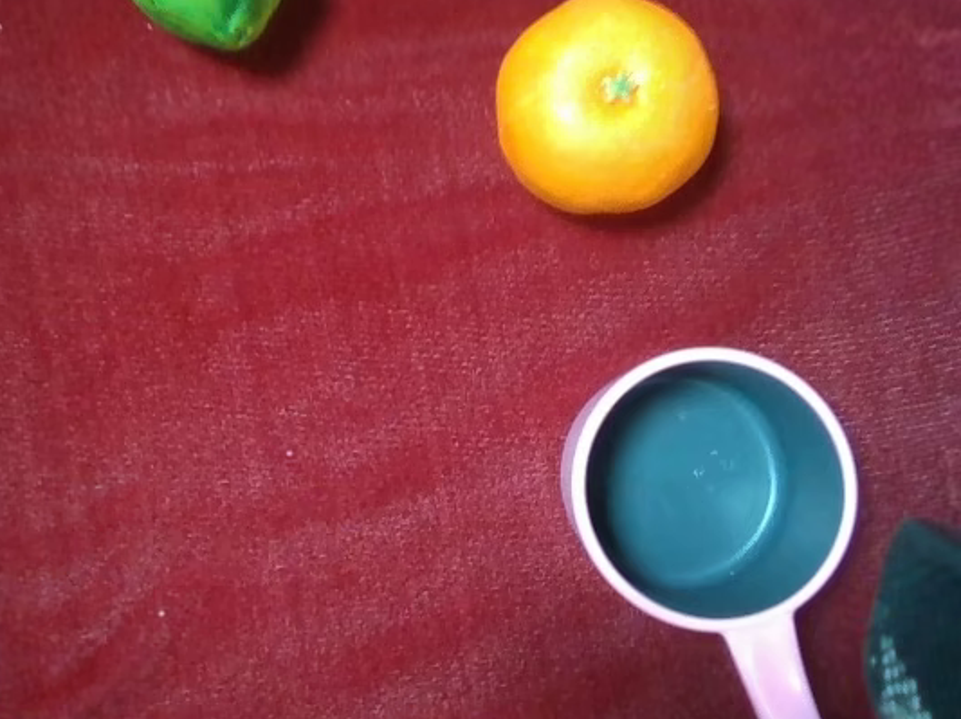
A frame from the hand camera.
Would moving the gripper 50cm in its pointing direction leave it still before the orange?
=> no
